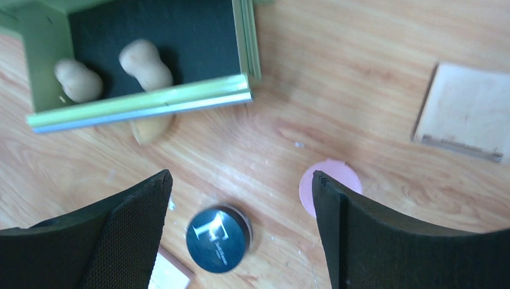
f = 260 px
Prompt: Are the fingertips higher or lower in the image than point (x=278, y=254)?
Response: higher

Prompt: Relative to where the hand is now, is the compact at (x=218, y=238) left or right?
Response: left

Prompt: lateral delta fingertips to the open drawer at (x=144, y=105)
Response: left by 8.8 cm

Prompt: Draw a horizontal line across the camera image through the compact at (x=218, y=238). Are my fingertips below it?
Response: no

